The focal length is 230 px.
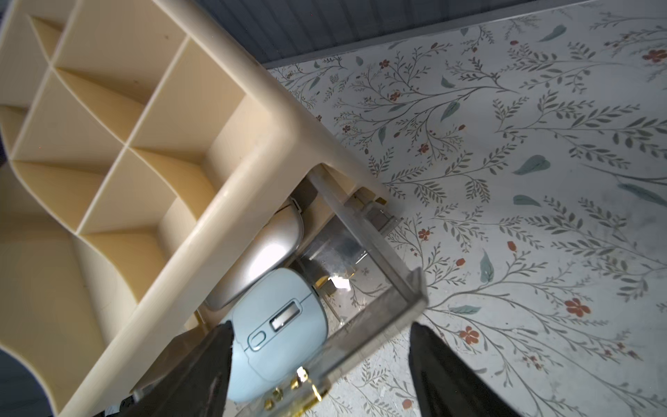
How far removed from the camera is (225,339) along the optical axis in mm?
84

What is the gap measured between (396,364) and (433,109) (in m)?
0.31

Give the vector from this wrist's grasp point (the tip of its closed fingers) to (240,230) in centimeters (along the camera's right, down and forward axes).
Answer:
(-3.7, -4.0, 0.8)

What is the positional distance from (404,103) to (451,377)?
364 mm

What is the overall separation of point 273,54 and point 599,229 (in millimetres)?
708

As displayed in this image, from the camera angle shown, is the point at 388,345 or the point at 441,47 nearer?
the point at 388,345

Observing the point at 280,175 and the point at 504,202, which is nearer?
the point at 280,175

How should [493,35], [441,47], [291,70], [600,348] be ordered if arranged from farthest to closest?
[291,70], [441,47], [493,35], [600,348]

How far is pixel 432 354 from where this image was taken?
3.17 inches

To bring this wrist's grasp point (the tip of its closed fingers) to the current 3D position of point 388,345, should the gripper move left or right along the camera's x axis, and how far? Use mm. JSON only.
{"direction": "right", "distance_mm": 75}

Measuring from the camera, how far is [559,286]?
0.709 ft

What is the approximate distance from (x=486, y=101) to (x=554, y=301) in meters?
0.22

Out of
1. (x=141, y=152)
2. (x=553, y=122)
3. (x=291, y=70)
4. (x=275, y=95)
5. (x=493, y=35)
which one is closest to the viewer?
(x=275, y=95)

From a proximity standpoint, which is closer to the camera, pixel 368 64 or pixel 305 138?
pixel 305 138

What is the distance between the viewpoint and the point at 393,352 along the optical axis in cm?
26.6

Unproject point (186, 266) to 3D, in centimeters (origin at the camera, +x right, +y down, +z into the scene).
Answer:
(-5.9, 2.5, 10.1)

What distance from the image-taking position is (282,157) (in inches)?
3.52

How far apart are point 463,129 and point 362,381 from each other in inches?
12.49

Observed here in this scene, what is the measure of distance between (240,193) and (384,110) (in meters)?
0.35

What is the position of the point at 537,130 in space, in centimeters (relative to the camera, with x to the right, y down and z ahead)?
(24.2, -7.8, 26.4)

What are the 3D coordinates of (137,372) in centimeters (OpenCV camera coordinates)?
(-10.5, 8.9, 13.2)

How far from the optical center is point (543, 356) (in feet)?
0.68

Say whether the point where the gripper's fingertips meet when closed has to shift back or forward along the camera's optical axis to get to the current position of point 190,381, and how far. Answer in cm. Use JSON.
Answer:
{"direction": "back", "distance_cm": 3.1}

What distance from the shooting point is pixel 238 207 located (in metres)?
0.09

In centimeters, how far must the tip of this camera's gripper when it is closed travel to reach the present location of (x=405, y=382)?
22.0

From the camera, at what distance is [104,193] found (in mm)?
120

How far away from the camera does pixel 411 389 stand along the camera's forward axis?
247 millimetres
